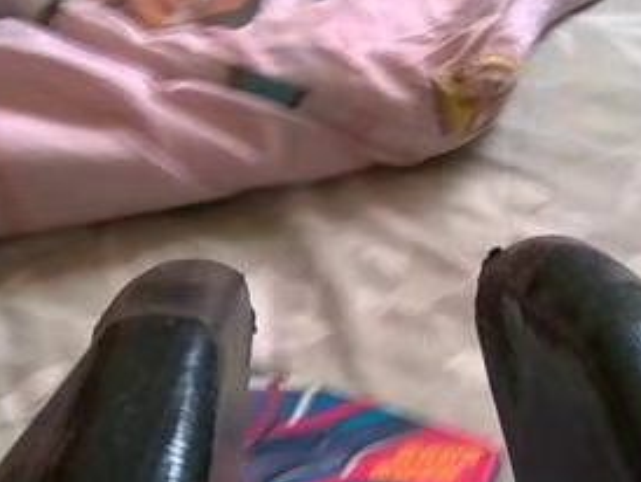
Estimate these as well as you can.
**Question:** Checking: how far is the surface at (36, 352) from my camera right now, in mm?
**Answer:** About 359 mm.

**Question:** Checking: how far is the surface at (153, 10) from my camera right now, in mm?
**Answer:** About 530 mm.

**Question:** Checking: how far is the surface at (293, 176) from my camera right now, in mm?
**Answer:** About 436 mm.

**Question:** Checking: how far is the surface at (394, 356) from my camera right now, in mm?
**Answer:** About 367 mm.

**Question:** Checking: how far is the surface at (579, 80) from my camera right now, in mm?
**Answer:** About 546 mm.

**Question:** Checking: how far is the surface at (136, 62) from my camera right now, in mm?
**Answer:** About 433 mm.

